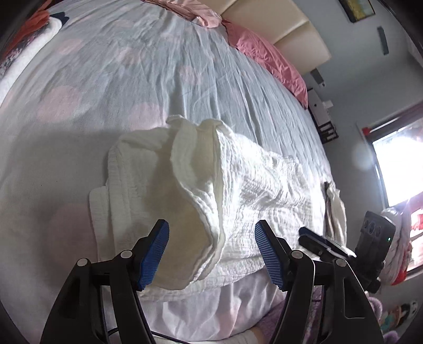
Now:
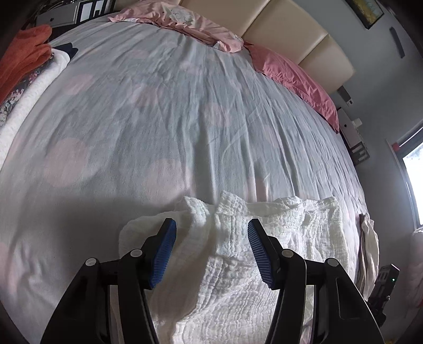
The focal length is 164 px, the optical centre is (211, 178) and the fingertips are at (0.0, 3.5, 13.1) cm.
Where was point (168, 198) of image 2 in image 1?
[147, 129]
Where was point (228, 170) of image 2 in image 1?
[198, 116]
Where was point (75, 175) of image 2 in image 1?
[68, 113]
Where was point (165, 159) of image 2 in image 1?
[146, 102]
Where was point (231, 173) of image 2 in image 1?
[201, 118]
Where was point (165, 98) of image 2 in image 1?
[147, 59]
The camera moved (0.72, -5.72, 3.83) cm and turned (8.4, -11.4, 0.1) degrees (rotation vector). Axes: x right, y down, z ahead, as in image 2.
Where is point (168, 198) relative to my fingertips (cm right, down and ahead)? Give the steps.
In image 1: (147, 129)
Lens distortion: too large to triangulate
Depth by eye: about 19.1 cm
Right of the camera: about -5.2 cm
Down from the camera: about 2.4 cm
From the fingertips = (right, down, depth) - fingertips = (-5.2, 2.4, 19.1) - (0.0, 3.5, 13.1) = (-5.2, -1.1, 6.0) cm
Between the fingers? no
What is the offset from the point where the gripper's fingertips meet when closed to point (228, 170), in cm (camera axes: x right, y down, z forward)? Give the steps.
In image 1: (198, 116)
Lens distortion: too large to triangulate
Depth by eye: about 25.3 cm
Right of the camera = (x - centre x) * depth / focal length = (228 - 211) * 25.3 / 164 = 2.6 cm
Down from the camera = (y - centre y) * depth / focal length = (170 - 178) * 25.3 / 164 = -1.2 cm
From the fingertips = (right, down, depth) - fingertips = (2.6, -1.2, 25.3) - (0.0, 3.5, 13.1) = (2.6, -4.7, 12.2) cm
Between the fingers? no
